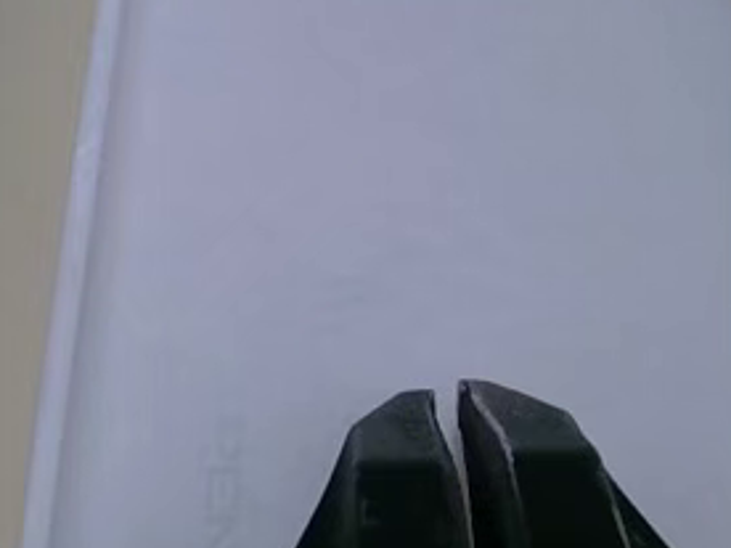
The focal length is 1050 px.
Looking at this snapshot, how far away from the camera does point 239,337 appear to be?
10.7cm

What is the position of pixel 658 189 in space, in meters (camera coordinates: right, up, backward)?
(0.035, 0.010, -0.125)

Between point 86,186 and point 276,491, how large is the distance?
4.5 centimetres

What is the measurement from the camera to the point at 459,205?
116mm

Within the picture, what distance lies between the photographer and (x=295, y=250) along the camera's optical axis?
110 millimetres

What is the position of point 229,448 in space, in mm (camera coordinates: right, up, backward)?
(-14, -18, -106)

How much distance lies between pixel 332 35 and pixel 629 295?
4.6cm

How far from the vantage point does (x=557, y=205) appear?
0.12 m

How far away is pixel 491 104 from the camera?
0.12 m

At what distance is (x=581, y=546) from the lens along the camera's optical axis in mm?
68

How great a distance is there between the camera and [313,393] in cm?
10.5

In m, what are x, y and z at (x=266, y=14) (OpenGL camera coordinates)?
(-0.012, 0.031, -0.125)

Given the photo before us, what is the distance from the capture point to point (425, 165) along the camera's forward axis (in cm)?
11.7

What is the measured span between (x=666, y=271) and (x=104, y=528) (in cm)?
6.8

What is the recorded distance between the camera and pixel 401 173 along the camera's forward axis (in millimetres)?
116

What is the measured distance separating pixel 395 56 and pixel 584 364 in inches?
1.67

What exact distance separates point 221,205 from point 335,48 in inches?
1.00

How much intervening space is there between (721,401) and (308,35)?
0.06m
